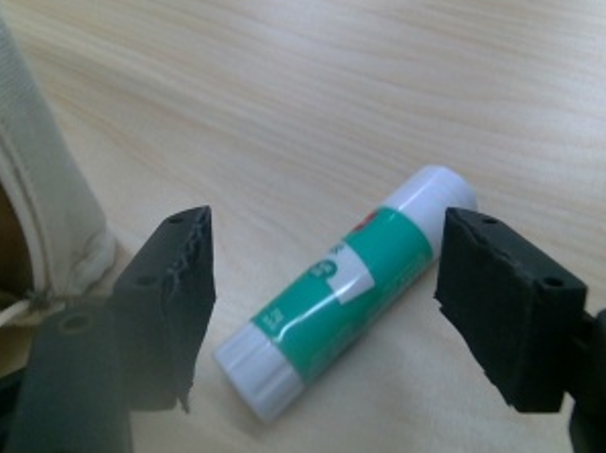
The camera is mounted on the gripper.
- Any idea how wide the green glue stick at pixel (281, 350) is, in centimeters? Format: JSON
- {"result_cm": 2.3}
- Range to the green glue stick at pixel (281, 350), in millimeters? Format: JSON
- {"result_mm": 120}
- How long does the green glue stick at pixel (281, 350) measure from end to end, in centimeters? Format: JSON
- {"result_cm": 9.6}
